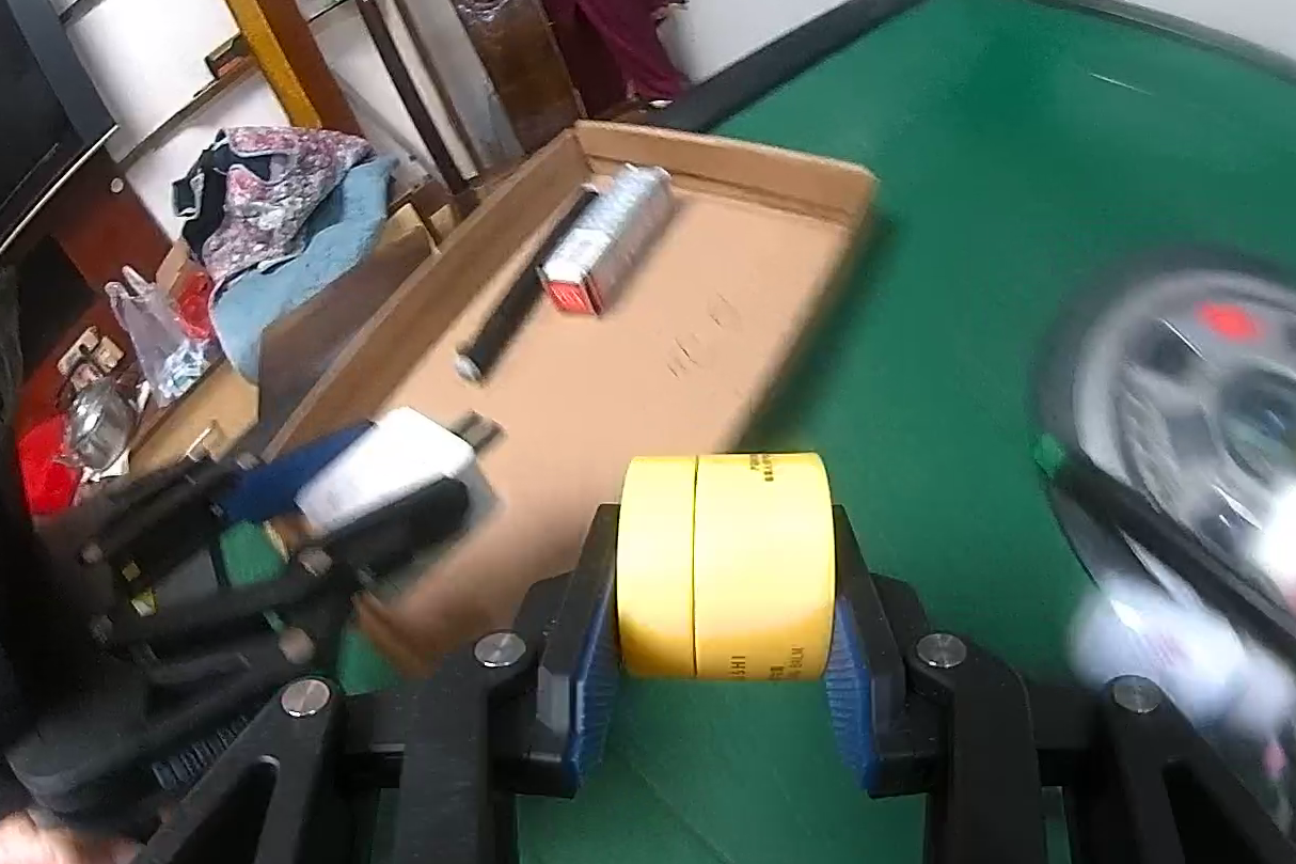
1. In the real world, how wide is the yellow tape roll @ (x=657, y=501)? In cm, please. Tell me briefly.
The width of the yellow tape roll @ (x=657, y=501) is 1.1 cm.
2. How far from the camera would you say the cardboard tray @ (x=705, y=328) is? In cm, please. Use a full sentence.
By my estimate, the cardboard tray @ (x=705, y=328) is 30.8 cm from the camera.
